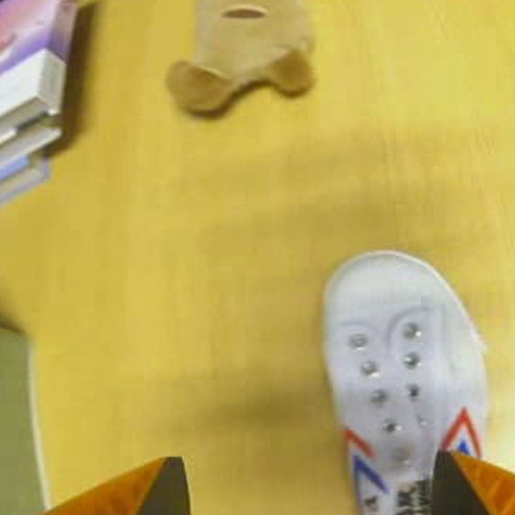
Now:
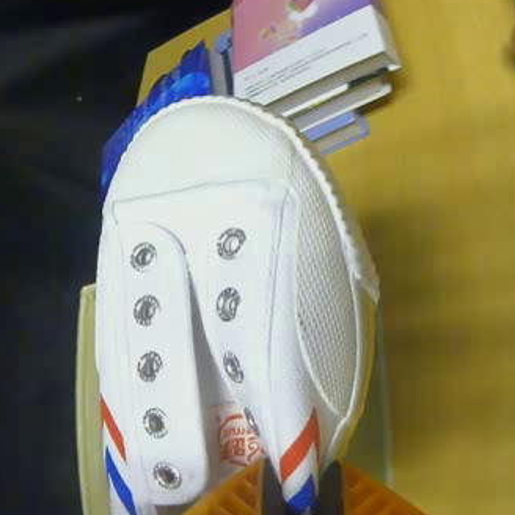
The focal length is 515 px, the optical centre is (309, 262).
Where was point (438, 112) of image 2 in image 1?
[107, 154]
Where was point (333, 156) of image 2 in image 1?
[14, 198]
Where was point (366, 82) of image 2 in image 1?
[34, 126]
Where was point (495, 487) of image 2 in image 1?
out of view
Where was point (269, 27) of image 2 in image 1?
out of view
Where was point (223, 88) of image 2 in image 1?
out of view
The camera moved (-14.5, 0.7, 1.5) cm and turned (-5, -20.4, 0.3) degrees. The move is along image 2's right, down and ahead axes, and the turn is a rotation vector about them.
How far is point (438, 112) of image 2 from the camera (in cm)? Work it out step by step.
In image 1: (107, 154)
Lens distortion: too large to triangulate
Depth by eye ≈ 44.8 cm
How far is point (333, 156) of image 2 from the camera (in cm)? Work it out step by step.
In image 1: (14, 198)
Lens distortion: too large to triangulate
Depth by eye ≈ 50.7 cm
